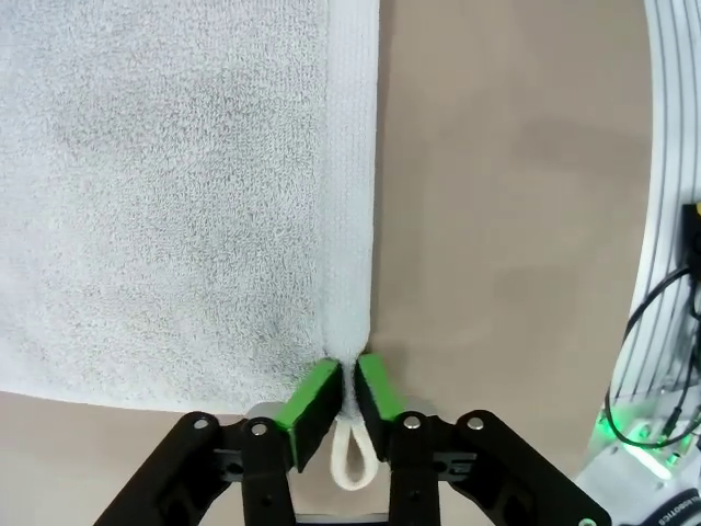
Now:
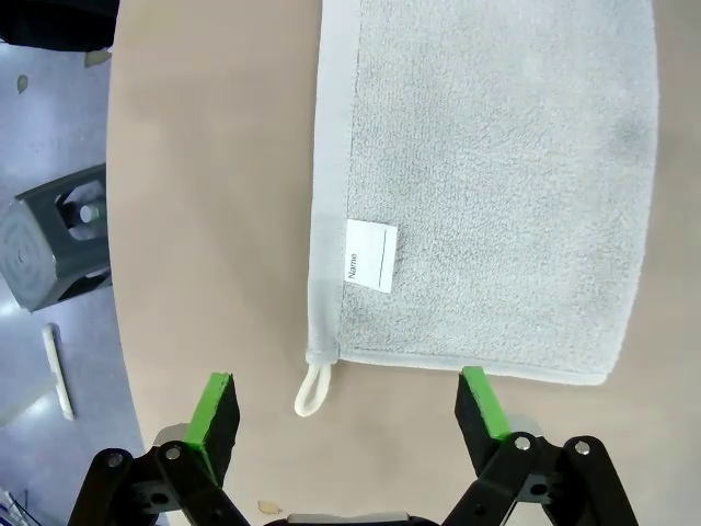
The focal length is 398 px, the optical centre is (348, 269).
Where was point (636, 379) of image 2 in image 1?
[91, 421]
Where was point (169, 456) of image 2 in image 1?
on the gripper
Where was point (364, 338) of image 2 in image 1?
out of view
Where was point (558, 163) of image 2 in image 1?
out of view
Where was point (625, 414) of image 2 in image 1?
[110, 465]
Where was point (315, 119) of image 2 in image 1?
out of view
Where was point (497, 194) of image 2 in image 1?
out of view
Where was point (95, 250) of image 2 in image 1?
out of view
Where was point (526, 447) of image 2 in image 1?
on the gripper
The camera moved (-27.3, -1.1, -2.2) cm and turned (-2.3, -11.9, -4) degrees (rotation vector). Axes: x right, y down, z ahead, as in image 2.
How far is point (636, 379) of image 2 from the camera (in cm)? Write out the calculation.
In image 1: (91, 421)
Lens distortion: too large to triangulate
Depth by eye ~ 19.7 cm
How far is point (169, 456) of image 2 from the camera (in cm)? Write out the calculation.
In image 1: it moves with the camera, so can't triangulate
Depth by eye ~ 8.8 cm
